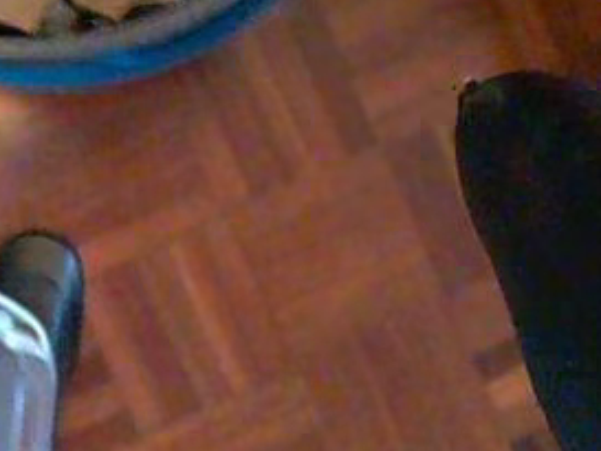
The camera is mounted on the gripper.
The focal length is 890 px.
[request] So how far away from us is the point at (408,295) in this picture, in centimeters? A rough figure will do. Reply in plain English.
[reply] The distance from the camera to the point at (408,295) is 67 cm.
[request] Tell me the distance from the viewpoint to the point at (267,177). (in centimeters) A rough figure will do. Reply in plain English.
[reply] The point at (267,177) is at a depth of 64 cm.
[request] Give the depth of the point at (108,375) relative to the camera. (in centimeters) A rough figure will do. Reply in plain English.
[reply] The camera sees the point at (108,375) at a depth of 64 cm.
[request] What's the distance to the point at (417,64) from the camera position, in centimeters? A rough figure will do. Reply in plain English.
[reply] The estimated depth of the point at (417,64) from the camera is 65 cm.
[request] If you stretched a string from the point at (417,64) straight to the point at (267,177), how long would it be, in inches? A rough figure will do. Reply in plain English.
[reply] distance from the point at (417,64) to the point at (267,177) is roughly 5 in
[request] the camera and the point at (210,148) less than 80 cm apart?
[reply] Yes.
